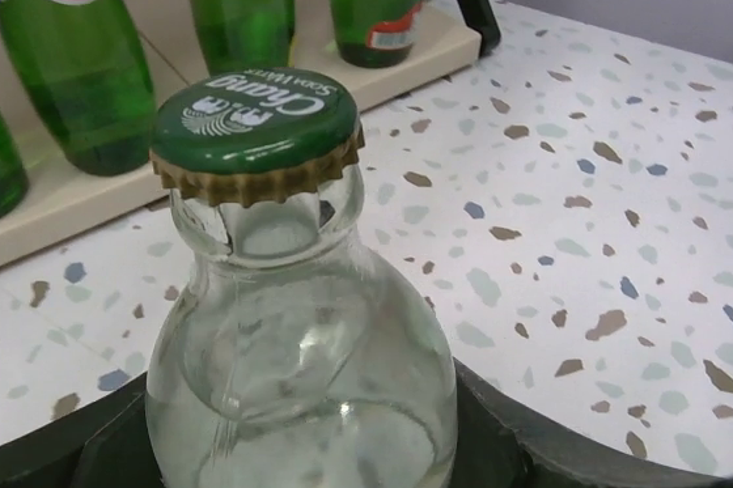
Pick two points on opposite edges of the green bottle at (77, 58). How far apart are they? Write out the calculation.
Physical span ≈ 6.4 cm
Opposite edges: (23, 79), (138, 35)
Span in the image = √((138 - 23)² + (79 - 35)²) = 123 px
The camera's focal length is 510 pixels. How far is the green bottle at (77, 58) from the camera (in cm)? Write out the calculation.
Distance from the camera = focal length × physical span / span in the image = 510 × 6.4 / 123 = 26.5 cm
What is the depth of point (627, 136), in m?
0.39
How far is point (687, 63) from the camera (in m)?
0.46
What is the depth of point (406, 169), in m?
0.36
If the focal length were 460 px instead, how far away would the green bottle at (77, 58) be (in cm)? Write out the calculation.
Distance from the camera = focal length × physical span / span in the image = 460 × 6.4 / 123 = 23.9 cm
